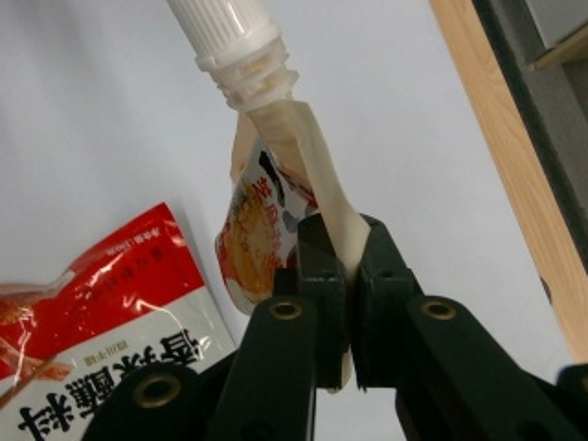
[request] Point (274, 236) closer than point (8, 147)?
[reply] Yes
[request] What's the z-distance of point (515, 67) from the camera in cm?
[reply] It's 132.3cm away.
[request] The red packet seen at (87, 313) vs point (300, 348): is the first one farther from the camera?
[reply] Yes
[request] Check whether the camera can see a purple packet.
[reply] No
